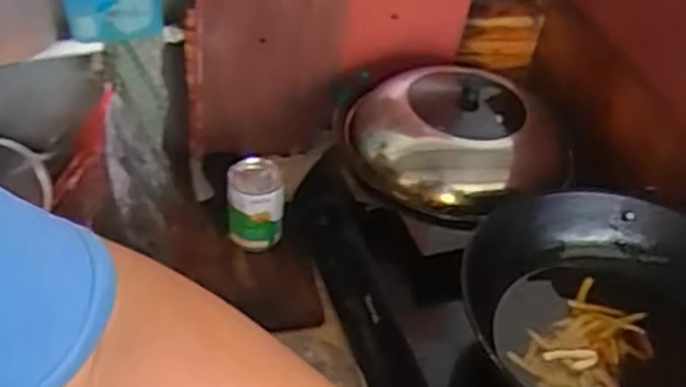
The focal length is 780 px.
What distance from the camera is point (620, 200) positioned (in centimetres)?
86.8

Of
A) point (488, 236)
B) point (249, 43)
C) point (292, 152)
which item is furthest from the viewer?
point (292, 152)

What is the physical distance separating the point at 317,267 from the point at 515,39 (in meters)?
0.47

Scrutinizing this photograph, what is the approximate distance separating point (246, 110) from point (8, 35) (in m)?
0.36

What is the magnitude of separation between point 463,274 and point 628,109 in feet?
1.20

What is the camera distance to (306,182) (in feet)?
3.44

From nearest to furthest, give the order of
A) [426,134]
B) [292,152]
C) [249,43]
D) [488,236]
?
[488,236] < [426,134] < [249,43] < [292,152]

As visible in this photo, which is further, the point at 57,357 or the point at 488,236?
the point at 488,236

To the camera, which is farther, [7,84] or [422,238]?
[7,84]

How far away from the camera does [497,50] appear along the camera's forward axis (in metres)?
1.22

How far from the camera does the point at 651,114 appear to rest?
1.05 metres

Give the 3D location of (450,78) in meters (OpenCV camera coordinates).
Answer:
(0.140, -0.150, 1.011)

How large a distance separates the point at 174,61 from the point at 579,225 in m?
0.63

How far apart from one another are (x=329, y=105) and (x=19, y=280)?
34.28 inches

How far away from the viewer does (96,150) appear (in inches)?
45.62

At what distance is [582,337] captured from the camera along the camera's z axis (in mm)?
804

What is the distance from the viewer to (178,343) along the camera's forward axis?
393 millimetres

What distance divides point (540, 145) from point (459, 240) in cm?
17.7

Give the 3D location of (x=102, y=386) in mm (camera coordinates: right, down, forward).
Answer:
(-123, 98, 395)

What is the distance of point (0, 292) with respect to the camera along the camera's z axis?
0.33 m

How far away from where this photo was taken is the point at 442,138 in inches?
39.19

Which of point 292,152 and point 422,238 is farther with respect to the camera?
point 292,152

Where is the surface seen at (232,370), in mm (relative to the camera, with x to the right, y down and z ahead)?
(-57, 92, 401)
